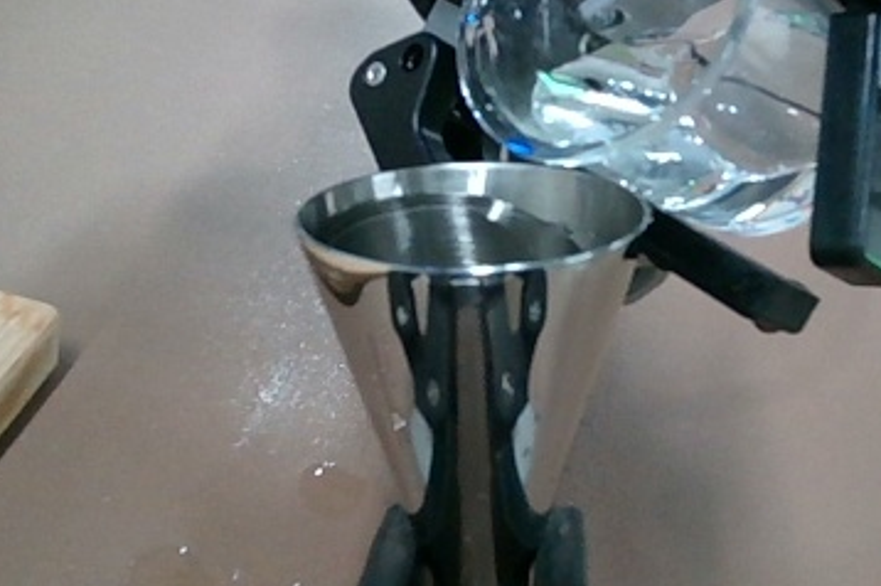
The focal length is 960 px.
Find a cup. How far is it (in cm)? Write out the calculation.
Position in the image: (641, 45)
Edges: (466, 1), (825, 46)
Apparent size = √((825 − 466)² + (46 − 1)²) = 362 px
Real size ≈ 6.7 cm
Distance = focal length × real size / apparent size = 960 × 6.7 / 362 = 17.8 cm
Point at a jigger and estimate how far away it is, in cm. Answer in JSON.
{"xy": [471, 279], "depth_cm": 10.9}
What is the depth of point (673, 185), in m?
0.158
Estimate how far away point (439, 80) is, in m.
0.208
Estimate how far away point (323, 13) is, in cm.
48.7
